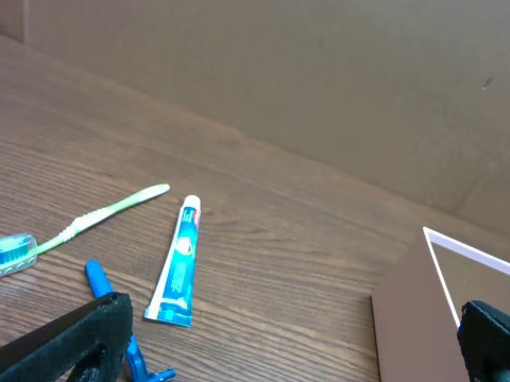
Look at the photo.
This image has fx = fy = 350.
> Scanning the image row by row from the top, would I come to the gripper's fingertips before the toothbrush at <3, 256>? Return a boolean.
false
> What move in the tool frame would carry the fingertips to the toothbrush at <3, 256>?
left 19.8 cm, down 7.0 cm, forward 11.9 cm
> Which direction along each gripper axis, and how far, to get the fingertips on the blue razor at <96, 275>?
left 14.6 cm, down 9.5 cm, forward 12.9 cm
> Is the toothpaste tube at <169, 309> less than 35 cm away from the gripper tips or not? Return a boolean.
true
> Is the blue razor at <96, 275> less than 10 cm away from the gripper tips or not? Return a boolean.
false
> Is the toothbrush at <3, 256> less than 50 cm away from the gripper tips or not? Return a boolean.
true
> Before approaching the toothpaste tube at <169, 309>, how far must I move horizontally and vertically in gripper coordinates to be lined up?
left 9.3 cm, down 12.1 cm
